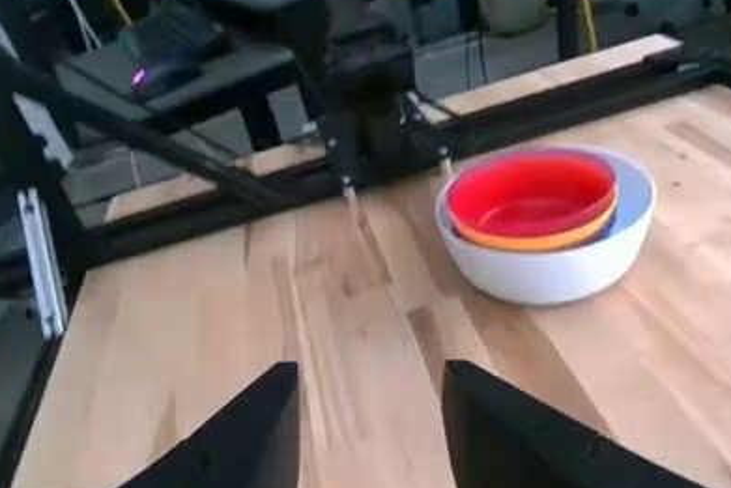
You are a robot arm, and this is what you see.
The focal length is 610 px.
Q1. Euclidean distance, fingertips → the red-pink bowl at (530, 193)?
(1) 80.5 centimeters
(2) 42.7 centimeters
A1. (2) 42.7 centimeters

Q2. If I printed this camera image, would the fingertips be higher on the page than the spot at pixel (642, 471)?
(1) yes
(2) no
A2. (1) yes

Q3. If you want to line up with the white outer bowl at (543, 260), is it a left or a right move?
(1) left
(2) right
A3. (2) right

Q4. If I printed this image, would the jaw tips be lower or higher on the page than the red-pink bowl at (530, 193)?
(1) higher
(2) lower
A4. (2) lower

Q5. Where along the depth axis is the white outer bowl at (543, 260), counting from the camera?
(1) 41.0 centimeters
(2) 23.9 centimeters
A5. (1) 41.0 centimeters

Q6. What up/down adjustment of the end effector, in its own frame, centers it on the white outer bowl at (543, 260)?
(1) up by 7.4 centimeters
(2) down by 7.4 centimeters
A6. (2) down by 7.4 centimeters

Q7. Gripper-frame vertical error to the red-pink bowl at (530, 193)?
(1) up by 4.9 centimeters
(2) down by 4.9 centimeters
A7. (2) down by 4.9 centimeters

